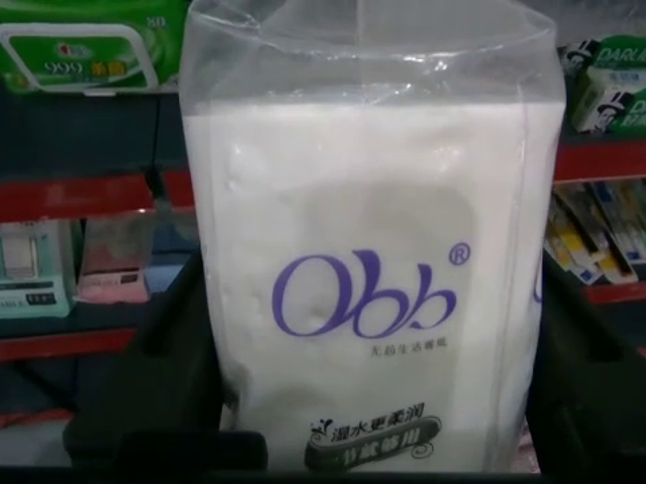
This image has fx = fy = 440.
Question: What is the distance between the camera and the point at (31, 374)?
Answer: Roughly 0.997 metres from the viewpoint.

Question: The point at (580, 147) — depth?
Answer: 0.410 metres.

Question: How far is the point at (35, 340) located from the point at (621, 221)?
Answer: Approximately 1.072 metres.

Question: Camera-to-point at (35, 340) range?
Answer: Its depth is about 0.715 metres.

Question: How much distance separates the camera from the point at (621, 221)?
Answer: Its depth is about 0.840 metres.

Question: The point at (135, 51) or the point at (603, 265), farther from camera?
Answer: That would be the point at (603, 265).

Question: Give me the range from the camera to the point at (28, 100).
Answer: Around 0.422 metres.

